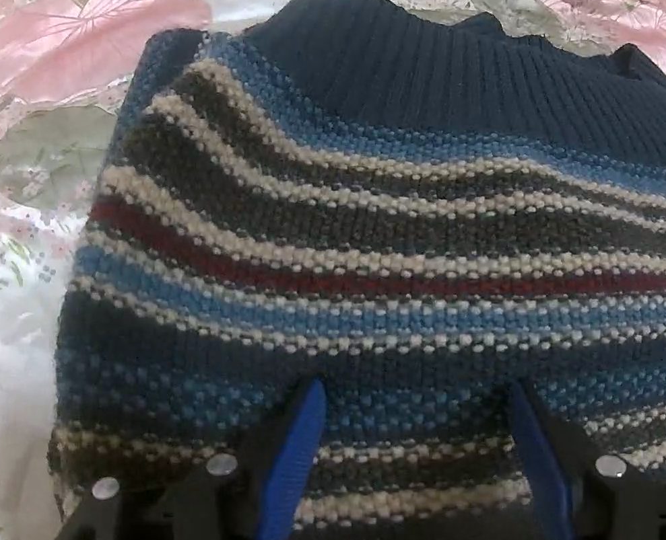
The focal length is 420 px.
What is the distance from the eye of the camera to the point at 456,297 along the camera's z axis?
4.53 inches

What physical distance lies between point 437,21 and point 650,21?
247 mm

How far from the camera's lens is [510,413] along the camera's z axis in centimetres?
10.0

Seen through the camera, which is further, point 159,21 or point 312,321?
point 159,21

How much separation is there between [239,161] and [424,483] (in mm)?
110

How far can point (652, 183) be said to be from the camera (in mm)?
138

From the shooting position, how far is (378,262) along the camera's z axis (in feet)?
0.398

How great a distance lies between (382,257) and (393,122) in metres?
0.058

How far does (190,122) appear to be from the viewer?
11.6cm

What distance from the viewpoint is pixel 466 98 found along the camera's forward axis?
151 millimetres

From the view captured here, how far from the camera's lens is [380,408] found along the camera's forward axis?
10.6 cm

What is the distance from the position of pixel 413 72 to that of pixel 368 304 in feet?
0.333

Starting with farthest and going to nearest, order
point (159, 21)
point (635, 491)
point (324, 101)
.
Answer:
point (159, 21), point (324, 101), point (635, 491)

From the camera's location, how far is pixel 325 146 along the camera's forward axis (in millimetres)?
140

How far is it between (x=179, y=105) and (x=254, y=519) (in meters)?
0.111

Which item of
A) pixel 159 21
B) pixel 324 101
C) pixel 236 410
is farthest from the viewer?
pixel 159 21

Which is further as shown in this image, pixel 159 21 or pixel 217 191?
pixel 159 21

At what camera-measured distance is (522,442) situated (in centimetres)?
8.8

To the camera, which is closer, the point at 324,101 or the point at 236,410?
the point at 236,410

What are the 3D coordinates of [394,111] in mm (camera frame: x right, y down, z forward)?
(21, -61, 148)

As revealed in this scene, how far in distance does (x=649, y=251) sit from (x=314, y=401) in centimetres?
12.8

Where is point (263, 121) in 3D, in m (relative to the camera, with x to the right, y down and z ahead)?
(-0.025, -0.050, 0.133)

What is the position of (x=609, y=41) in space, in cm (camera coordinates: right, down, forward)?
(20.1, -18.4, 22.8)
